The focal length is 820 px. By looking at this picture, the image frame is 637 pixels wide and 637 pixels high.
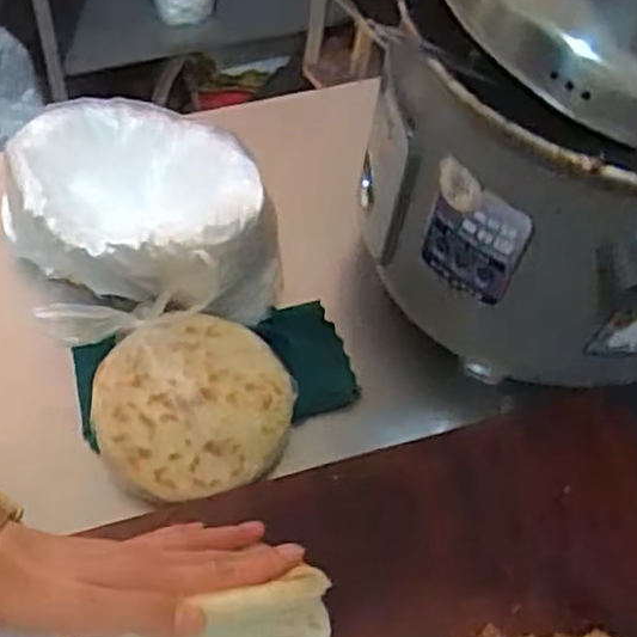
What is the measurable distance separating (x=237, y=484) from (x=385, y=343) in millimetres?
161

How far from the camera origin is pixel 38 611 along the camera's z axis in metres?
0.342

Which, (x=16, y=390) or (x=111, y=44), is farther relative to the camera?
(x=111, y=44)

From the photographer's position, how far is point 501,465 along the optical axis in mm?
511

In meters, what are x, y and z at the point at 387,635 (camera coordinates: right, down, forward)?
(0.039, 0.177, 0.455)

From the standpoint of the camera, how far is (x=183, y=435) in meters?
0.505

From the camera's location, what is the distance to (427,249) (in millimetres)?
507

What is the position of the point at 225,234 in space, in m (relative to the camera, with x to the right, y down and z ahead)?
(-0.059, -0.051, 0.518)

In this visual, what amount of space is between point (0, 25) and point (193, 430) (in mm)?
936

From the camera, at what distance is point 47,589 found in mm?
341

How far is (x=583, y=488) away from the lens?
20.86 inches

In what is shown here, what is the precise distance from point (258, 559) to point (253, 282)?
21.8cm

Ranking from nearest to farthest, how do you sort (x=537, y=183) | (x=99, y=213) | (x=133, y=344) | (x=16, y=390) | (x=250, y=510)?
1. (x=537, y=183)
2. (x=250, y=510)
3. (x=133, y=344)
4. (x=99, y=213)
5. (x=16, y=390)

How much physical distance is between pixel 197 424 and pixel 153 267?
10.4 cm

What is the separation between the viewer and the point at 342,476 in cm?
50.8

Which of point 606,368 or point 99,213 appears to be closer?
point 606,368

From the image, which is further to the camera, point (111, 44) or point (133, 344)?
point (111, 44)

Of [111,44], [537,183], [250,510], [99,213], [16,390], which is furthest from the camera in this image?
[111,44]

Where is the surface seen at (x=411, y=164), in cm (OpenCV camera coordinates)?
(5.1, -8.6, 49.6)

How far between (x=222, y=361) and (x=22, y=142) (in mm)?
204

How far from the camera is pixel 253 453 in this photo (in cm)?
51.4

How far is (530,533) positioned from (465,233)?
0.181 meters

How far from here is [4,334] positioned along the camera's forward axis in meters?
0.710
